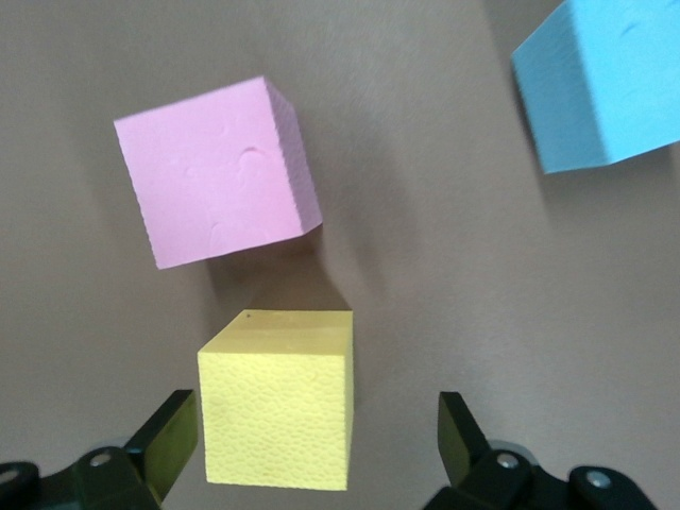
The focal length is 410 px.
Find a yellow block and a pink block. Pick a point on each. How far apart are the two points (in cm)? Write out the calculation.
Yellow block: at (277, 388), depth ≈ 16.7 cm
Pink block: at (216, 159), depth ≈ 15.5 cm
Offset in the image plane ≈ 9.2 cm
Depth offset = 16.7 − 15.5 = 1.2 cm
Distance = √(offset in the image plane² + depth offset²) = √(9.2² + 1.2²) = 9.3 cm
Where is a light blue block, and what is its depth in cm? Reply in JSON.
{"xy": [598, 68], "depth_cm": 14.4}
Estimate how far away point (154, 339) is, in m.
0.234
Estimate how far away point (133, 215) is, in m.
0.223
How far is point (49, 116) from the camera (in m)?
0.217
